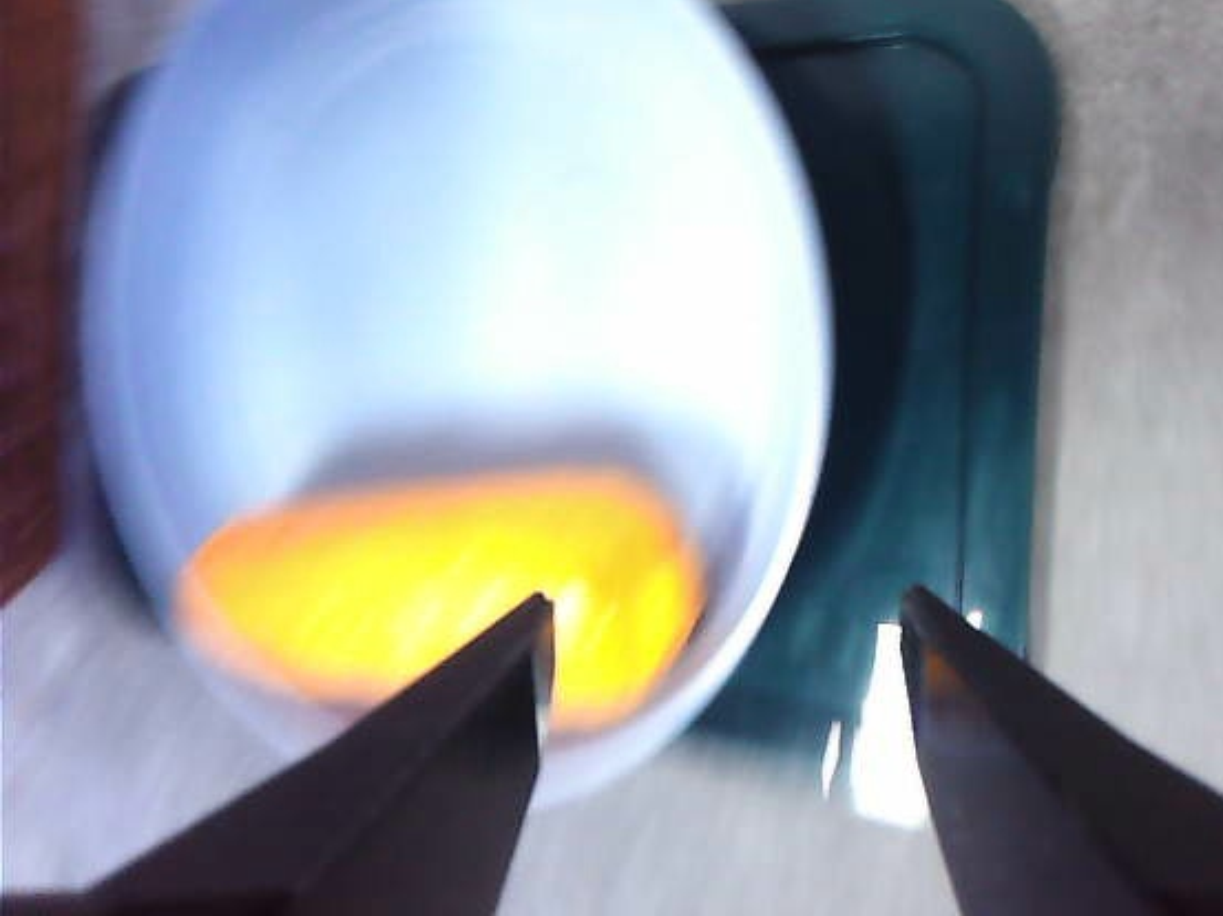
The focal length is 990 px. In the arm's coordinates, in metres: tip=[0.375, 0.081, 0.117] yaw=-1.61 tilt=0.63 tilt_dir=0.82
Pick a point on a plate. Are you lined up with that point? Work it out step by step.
Plate: at (445, 186)
Going straight down, the gripper lands at: (935, 544)
Error right in the picture ~ -0.119 m
Error up in the picture ~ 0.079 m
Picture right, in the arm's axes = (cos(yaw), sin(yaw)) = (cos(-1.61), sin(-1.61)) = (-0.039, -0.999)
Picture up, in the arm's axes = (-sin(yaw), cos(yaw)) = (0.999, -0.039)
Move = error right * picture right + error up * picture up = -0.119 * (-0.039, -0.999) + 0.079 * (0.999, -0.039) = (0.084, 0.116) m
New position = tip + move = (0.375, 0.081) + (0.084, 0.116) = (0.459, 0.197) m
Length of the move = sqrt(0.084**2 + 0.116**2) = 0.143 m
Lined up (within 0.02 m)? 0.143 >= 0.02, so no
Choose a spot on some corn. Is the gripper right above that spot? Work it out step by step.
Corn: at (432, 596)
Going straight down, the gripper lands at: (935, 544)
Error right in the picture ~ -0.088 m
Error up in the picture ~ -0.011 m
Picture right, in the arm's axes = (cos(yaw), sin(yaw)) = (cos(-1.61), sin(-1.61)) = (-0.039, -0.999)
Picture up, in the arm's axes = (-sin(yaw), cos(yaw)) = (0.999, -0.039)
Move = error right * picture right + error up * picture up = -0.088 * (-0.039, -0.999) + (-0.011) * (0.999, -0.039) = (-0.008, 0.088) m
New position = tip + move = (0.375, 0.081) + (-0.008, 0.088) = (0.367, 0.169) m
Length of the move = sqrt((-0.008)**2 + 0.088**2) = 0.088 m
Lined up (within 0.02 m)? 0.088 >= 0.02, so no
